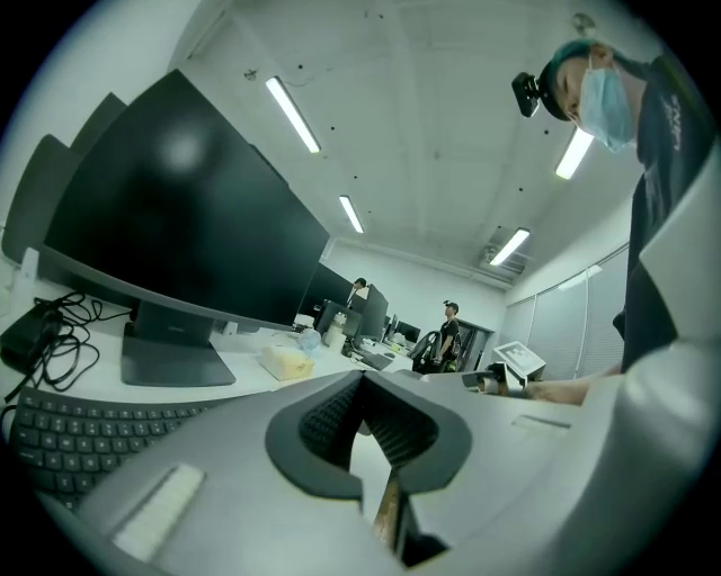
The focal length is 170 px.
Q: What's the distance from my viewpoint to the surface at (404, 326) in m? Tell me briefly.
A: 3.73 m.
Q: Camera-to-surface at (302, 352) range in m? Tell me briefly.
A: The surface at (302, 352) sits about 0.49 m away.
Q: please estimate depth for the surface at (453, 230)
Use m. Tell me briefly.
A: The surface at (453, 230) sits about 3.53 m away.
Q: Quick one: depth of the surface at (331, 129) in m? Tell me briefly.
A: 2.19 m or so.
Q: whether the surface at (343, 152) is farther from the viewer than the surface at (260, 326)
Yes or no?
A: Yes.
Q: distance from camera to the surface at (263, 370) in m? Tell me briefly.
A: Roughly 0.38 m from the viewpoint.
